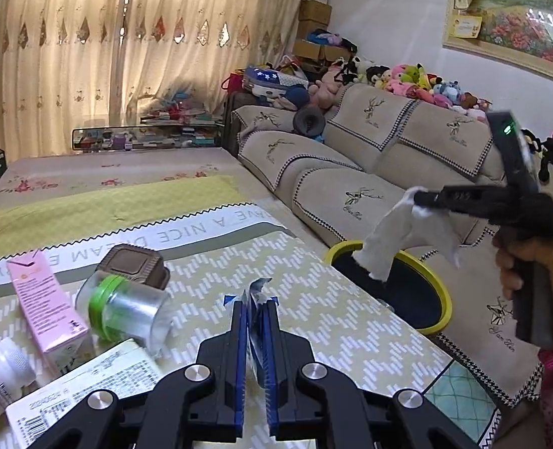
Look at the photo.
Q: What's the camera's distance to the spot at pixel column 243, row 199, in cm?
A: about 47.6 cm
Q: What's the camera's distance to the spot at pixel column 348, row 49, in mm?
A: about 2329 mm
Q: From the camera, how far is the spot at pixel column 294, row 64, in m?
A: about 2.592 m
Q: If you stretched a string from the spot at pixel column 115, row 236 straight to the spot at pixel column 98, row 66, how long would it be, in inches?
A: about 105.4 in
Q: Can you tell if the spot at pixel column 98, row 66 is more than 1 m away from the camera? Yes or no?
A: yes
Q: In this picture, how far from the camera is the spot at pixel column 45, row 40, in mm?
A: about 1702 mm
